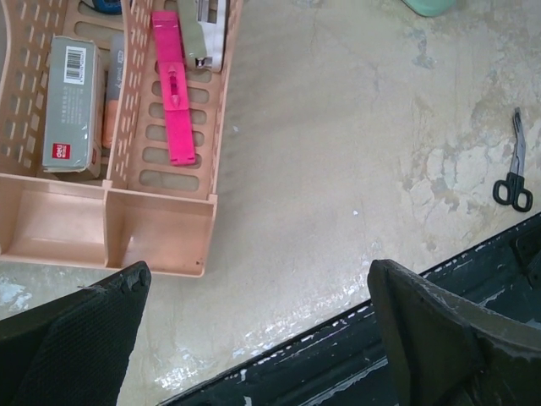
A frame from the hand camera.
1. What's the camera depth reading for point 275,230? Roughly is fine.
39 centimetres
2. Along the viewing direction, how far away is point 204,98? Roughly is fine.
39 centimetres
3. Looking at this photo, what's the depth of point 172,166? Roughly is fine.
37 centimetres
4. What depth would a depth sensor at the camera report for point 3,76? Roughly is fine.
27 centimetres
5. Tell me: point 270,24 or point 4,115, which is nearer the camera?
point 4,115
